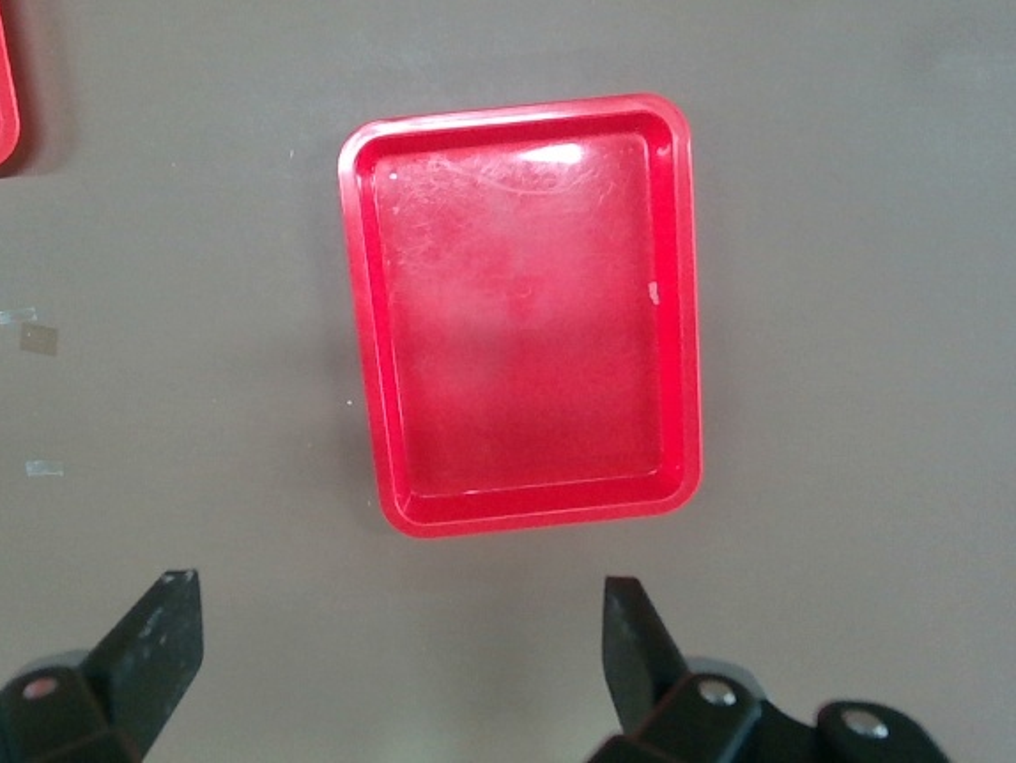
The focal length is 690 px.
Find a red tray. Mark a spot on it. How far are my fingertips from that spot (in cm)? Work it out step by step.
Where the fingertips would meet: pixel (408, 590), depth ≈ 16.4 cm
Red tray: pixel (523, 236), depth ≈ 55.1 cm
Forward = object depth - fingertip depth = 55.1 - 16.4 = 38.7 cm
Right of the fingertips ≈ 6.6 cm
Down from the fingertips ≈ -14.4 cm
Distance = sqrt(forward^2 + right^2 + down^2) = sqrt(38.7^2 + 6.6^2 + (-14.4)^2) = 41.8 cm
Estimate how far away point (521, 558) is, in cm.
60.4
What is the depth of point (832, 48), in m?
0.527
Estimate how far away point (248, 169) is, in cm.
53.9
